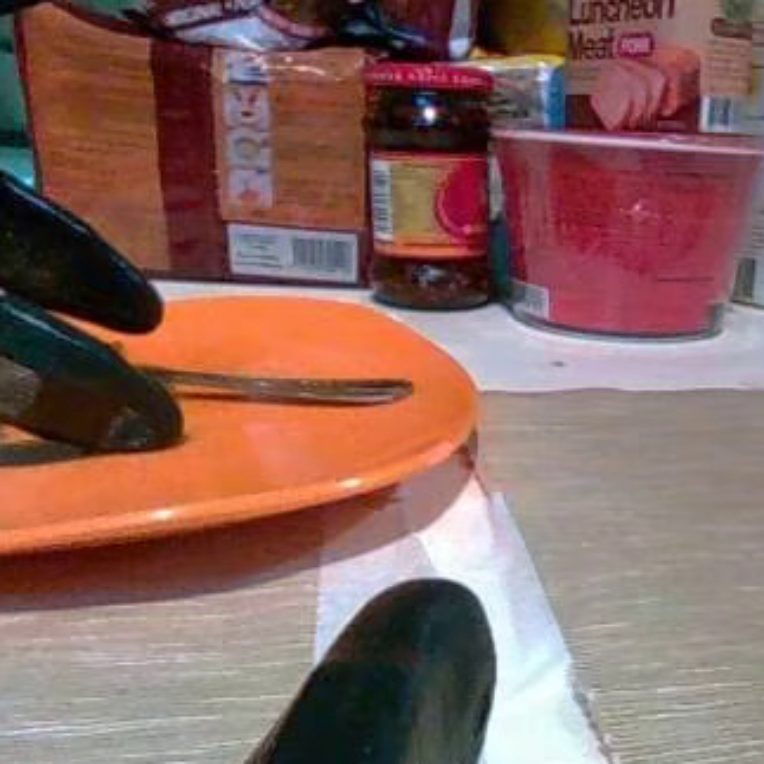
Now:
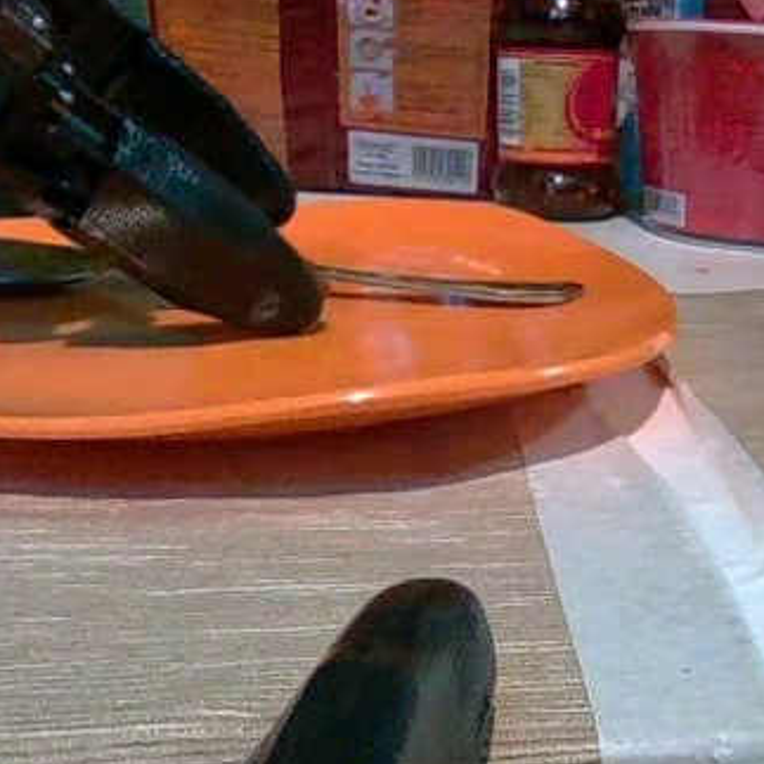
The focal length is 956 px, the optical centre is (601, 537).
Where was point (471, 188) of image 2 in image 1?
[351, 277]
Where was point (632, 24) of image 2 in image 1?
[495, 131]
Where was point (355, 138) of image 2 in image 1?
[236, 231]
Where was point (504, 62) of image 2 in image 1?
[376, 164]
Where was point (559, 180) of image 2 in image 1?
[432, 273]
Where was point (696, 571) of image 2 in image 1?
hidden
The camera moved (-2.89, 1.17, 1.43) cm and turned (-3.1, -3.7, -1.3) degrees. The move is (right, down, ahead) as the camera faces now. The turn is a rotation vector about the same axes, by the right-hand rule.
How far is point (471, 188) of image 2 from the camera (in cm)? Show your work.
Same point in image 1: (351, 277)
Lens distortion: small
With the camera's turn undone = (351, 277) rotated by (3.1, 3.7, 1.3) degrees = (419, 220)
Disparity in x = 419 - 471 = -52 px
Pixels from centre = 419 - 601 = -182 px
Depth = (focal length · move right - pixels from centre · move ahead) / disparity = (956 · (-2.89) - (-182) · 1.43) / (-52) = (-2762.84 - (-260.26)) / (-52) = -2502.58 / (-52) = 48.1 cm
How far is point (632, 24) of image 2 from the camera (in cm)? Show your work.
Same point in image 1: (495, 131)
Lens distortion: small
With the camera's turn undone = (495, 131) rotated by (3.1, 3.7, 1.3) degrees = (565, 69)
Disparity in x = 565 - 632 = -67 px
Pixels from centre = 565 - 601 = -36 px
Depth = (focal length · move right - pixels from centre · move ahead) / disparity = (956 · (-2.89) - (-36) · 1.43) / (-67) = (-2762.84 - (-51.48)) / (-67) = -2711.36 / (-67) = 40.5 cm
